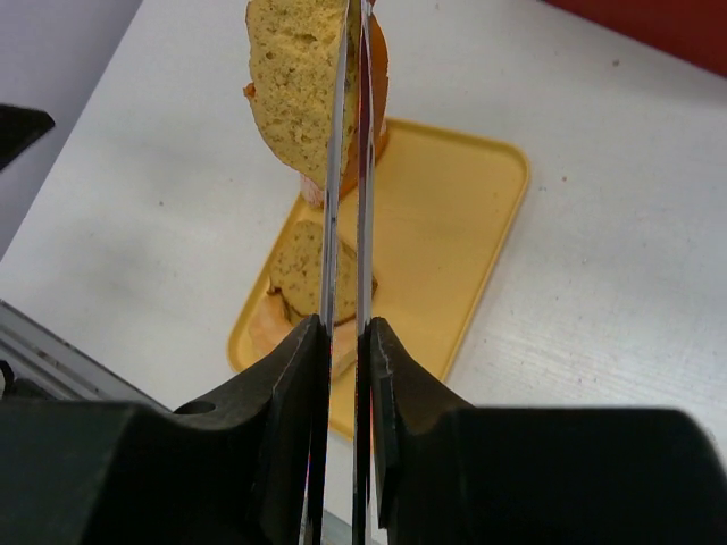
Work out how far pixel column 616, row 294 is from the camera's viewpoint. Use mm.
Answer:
The camera is 360 mm from pixel column 616, row 294.
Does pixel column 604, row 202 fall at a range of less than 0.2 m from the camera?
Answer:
no
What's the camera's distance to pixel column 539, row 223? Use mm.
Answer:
It's 397 mm away.
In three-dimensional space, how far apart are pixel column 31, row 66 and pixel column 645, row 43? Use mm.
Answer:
Roughly 793 mm.
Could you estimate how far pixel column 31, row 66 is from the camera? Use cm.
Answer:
Estimated at 64.7 cm.
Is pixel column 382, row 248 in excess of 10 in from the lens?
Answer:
yes
